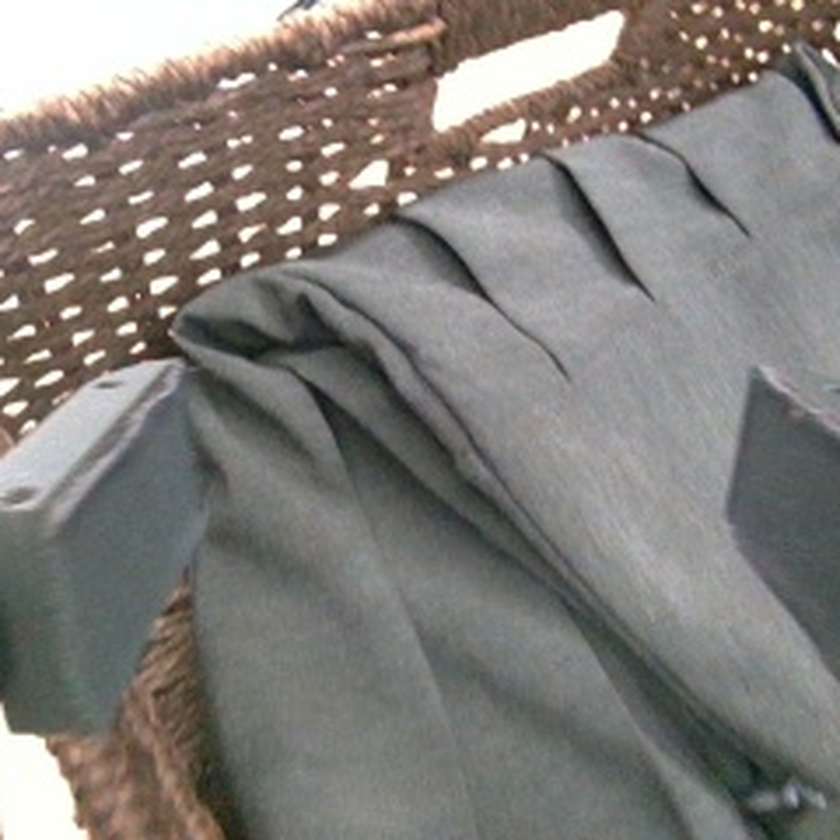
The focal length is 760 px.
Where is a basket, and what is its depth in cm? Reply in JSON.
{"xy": [5, 250], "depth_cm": 17.6}
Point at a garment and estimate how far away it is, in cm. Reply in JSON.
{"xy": [512, 659], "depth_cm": 18.6}
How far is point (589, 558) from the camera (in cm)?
18.5
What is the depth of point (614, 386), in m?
0.216
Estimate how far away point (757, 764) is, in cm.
17.6
